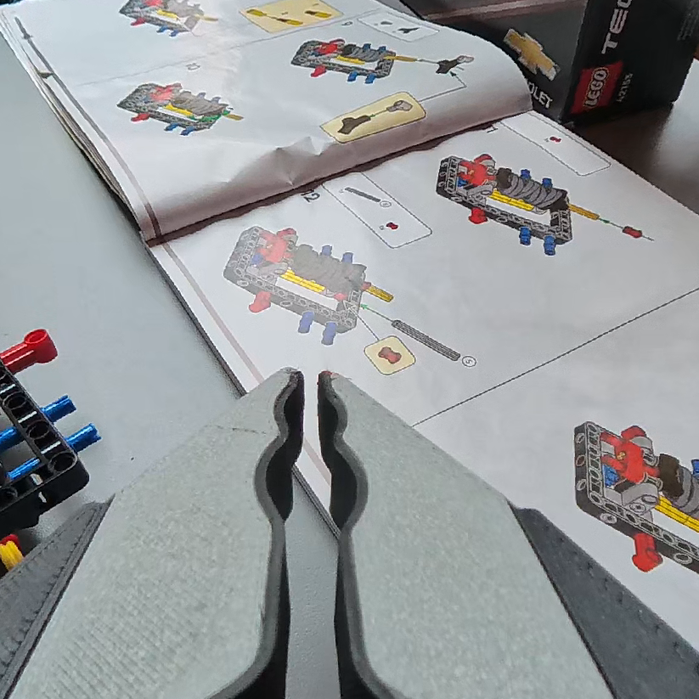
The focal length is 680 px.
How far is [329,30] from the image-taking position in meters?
0.399

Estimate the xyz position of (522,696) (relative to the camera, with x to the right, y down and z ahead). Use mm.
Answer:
(17, 36, 67)

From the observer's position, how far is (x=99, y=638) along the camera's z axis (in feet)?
0.232

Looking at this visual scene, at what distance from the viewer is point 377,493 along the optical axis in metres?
0.097

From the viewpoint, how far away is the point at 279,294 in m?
0.255

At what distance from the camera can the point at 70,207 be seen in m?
0.299

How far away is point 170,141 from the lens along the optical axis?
300mm

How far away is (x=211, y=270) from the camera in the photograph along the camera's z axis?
263mm

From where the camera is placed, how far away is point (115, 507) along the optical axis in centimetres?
9.1

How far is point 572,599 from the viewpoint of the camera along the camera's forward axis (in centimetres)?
8.0
